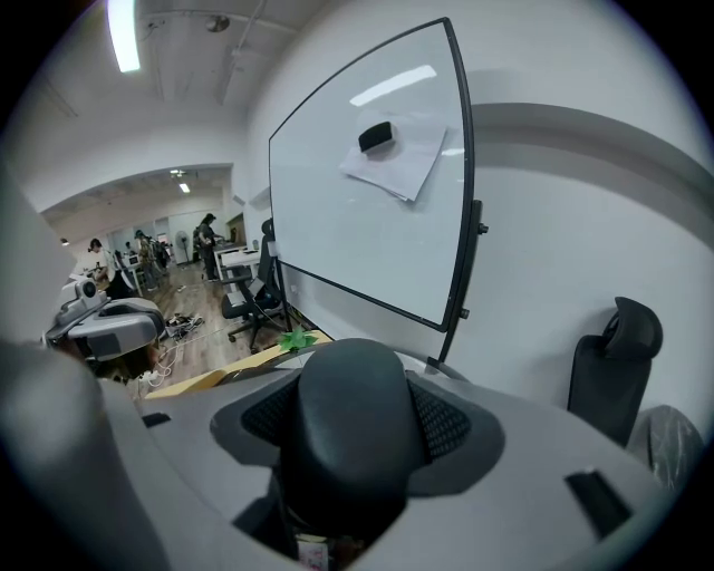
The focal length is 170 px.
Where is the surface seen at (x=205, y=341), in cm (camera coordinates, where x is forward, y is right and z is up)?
(141.5, -162.4, -55.0)

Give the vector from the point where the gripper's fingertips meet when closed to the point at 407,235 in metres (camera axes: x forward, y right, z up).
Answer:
(0.303, 0.138, 0.194)

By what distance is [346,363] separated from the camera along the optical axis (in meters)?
0.087

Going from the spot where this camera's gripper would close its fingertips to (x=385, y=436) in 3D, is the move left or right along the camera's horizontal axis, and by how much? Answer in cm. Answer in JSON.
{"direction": "right", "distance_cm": 1.9}

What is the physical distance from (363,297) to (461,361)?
0.555 m

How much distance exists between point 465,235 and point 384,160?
28.8cm

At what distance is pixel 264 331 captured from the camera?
1.637 m

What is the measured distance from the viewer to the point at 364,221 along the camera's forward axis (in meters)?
0.497

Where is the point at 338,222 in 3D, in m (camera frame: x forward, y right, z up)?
(0.582, -0.066, 0.247)

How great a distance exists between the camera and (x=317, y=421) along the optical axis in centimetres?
6.3

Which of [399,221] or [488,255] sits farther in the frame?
[488,255]

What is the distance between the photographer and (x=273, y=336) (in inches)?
62.40

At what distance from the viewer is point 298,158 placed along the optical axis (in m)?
0.650

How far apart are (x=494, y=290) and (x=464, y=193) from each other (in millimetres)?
411

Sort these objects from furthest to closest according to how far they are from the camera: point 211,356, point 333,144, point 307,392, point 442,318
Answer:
point 211,356, point 333,144, point 442,318, point 307,392

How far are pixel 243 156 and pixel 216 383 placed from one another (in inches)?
117.15

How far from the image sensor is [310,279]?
148.6 cm

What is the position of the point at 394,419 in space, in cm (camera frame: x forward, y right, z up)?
(6.5, 1.7, -5.9)

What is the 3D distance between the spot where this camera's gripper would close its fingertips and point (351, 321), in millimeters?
1141

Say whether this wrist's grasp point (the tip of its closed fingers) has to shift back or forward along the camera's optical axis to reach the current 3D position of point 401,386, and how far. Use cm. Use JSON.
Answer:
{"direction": "back", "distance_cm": 2.6}

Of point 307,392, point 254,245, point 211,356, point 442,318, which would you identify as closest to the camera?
point 307,392

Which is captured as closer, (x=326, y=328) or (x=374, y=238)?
(x=374, y=238)

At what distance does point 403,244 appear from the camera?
42.7 centimetres

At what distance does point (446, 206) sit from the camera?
31.9 cm

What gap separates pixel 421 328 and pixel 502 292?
1.347ft

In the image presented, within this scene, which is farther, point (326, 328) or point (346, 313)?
point (326, 328)
